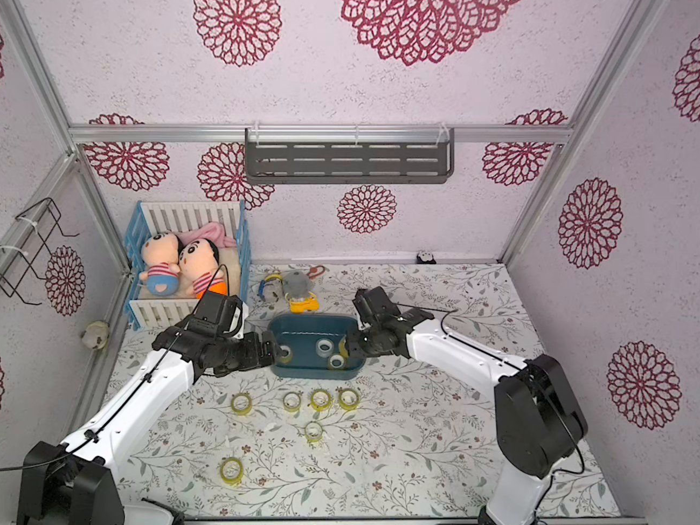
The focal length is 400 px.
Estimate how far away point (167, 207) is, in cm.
110.8
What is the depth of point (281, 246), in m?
1.250
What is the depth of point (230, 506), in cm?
80.5
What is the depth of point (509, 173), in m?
1.069
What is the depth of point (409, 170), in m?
0.960
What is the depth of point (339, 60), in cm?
84.8
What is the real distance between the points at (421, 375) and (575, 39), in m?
0.789
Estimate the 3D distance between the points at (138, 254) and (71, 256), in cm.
15.9
